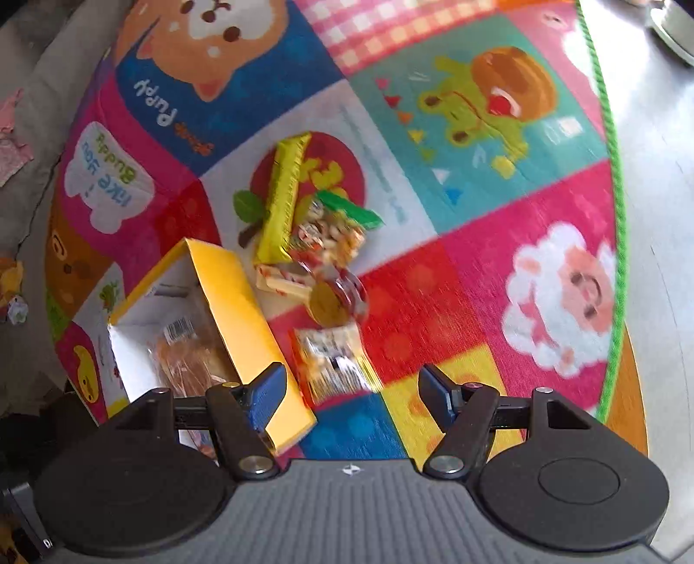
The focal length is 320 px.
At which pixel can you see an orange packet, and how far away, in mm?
[334,365], 260 mm

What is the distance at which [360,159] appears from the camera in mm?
282

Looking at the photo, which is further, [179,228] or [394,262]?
[179,228]

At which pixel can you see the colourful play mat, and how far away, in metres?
(477, 269), 0.249 metres

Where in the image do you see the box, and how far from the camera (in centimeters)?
(243,321), 26.4 centimeters

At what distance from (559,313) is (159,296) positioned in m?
0.372

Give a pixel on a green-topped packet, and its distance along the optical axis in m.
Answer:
[334, 230], 0.267 m

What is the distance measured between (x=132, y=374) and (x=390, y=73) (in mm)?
406

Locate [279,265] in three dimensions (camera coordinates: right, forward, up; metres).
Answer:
(-0.066, 0.287, 0.024)

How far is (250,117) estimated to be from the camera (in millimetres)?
292

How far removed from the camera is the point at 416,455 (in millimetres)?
255

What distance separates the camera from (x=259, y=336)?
27.6 cm

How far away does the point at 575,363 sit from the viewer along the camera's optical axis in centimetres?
21.9

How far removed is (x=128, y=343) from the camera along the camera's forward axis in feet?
0.949

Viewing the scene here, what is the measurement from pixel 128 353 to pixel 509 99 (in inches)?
18.12

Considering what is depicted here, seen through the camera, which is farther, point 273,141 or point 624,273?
point 273,141

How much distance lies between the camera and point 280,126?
0.303 m

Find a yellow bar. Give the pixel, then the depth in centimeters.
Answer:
(282, 200), 27.5 centimeters

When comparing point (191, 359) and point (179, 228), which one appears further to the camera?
point (179, 228)

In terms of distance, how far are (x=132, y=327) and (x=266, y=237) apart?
0.193 meters

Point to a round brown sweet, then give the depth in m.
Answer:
[330, 304], 0.257 m

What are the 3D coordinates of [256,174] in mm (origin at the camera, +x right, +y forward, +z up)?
(-99, 314, 123)

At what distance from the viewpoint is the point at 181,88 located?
0.242 m
